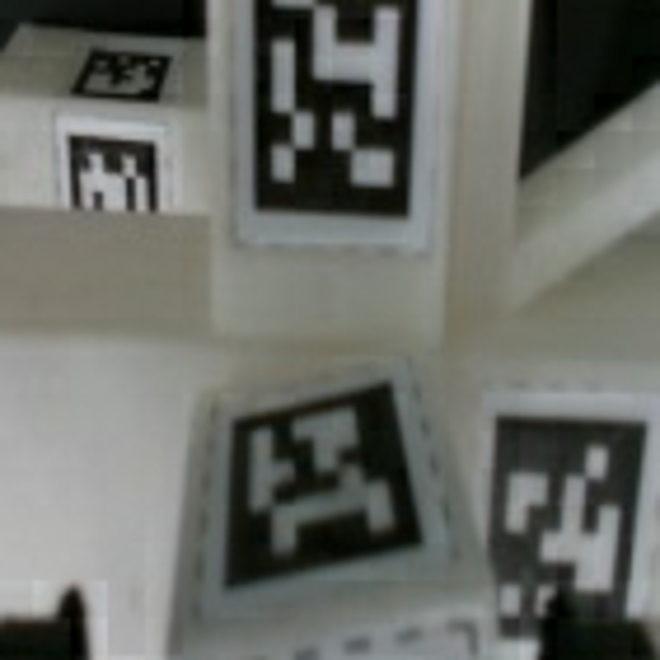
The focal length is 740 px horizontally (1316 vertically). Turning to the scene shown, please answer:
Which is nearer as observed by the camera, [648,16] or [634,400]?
[634,400]

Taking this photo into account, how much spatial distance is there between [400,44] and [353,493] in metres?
0.03

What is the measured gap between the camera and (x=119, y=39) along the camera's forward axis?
0.17 metres

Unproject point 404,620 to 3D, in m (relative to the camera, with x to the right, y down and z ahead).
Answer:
(0.006, 0.014, 0.064)

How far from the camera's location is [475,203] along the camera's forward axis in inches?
3.79

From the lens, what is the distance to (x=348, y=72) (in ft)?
0.28

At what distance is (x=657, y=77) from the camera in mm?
186

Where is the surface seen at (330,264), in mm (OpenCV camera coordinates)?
(0, -4, 89)

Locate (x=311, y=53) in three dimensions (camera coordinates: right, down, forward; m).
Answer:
(-0.002, -0.018, 0.084)

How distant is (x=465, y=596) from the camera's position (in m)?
0.06

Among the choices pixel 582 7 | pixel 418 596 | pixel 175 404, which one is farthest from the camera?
pixel 582 7

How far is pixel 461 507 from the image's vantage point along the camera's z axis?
0.231 feet

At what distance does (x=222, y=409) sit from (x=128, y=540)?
0.061 feet

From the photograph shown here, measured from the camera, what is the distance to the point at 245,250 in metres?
0.09

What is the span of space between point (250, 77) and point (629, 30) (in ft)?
0.43

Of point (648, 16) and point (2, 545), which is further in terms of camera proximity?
point (648, 16)

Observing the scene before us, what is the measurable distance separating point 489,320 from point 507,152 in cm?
1.3

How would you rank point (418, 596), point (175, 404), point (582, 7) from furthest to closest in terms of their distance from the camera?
point (582, 7) → point (175, 404) → point (418, 596)

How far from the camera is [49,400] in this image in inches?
3.54

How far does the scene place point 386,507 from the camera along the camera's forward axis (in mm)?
72

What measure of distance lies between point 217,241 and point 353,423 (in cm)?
2.1

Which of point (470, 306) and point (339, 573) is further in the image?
point (470, 306)
